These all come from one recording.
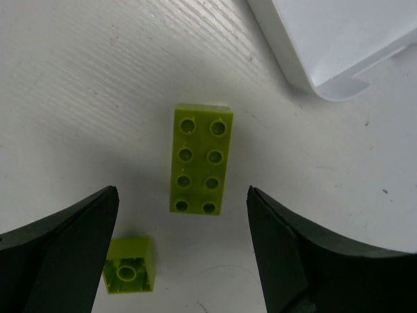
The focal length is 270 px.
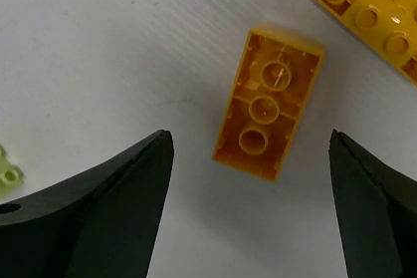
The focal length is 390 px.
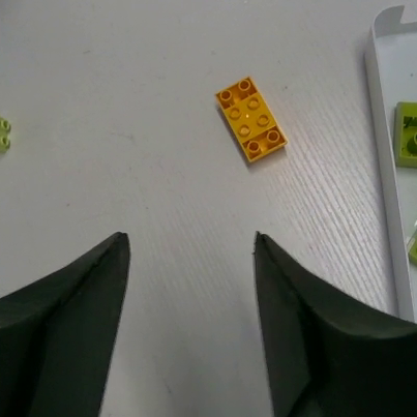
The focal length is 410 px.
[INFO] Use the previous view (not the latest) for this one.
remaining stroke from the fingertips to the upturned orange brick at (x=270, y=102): 1 inch
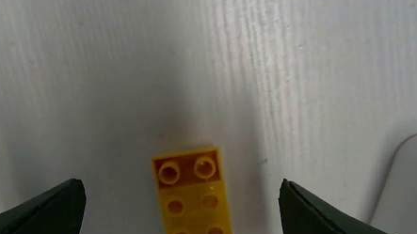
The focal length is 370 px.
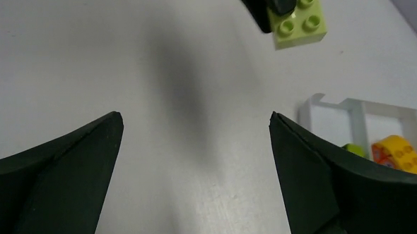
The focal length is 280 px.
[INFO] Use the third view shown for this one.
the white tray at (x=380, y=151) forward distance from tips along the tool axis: 5 inches
